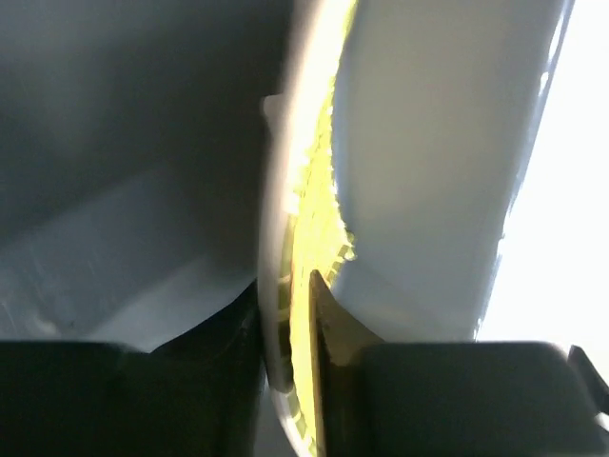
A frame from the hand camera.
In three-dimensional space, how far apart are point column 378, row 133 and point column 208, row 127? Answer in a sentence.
distance from point column 378, row 133 to point column 208, row 127 is roughly 142 millimeters
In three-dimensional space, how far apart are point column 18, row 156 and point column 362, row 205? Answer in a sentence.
distance from point column 18, row 156 to point column 362, row 205 is roughly 240 millimeters
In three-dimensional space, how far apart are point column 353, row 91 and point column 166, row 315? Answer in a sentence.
distance from point column 353, row 91 to point column 166, row 315 is roughly 193 millimeters
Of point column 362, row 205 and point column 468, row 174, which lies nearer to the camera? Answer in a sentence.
Checking point column 362, row 205 against point column 468, row 174, the one with less depth is point column 468, row 174.
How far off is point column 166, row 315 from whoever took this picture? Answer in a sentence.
Seen from the camera, point column 166, row 315 lies at a depth of 182 millimeters.
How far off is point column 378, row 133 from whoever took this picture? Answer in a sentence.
The range from the camera to point column 378, row 133 is 276 millimeters.
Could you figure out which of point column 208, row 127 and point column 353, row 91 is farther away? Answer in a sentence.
In this photo, of point column 208, row 127 and point column 353, row 91, the more distant one is point column 353, row 91.
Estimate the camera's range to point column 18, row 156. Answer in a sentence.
From the viewpoint of this photo, point column 18, row 156 is 119 millimeters away.
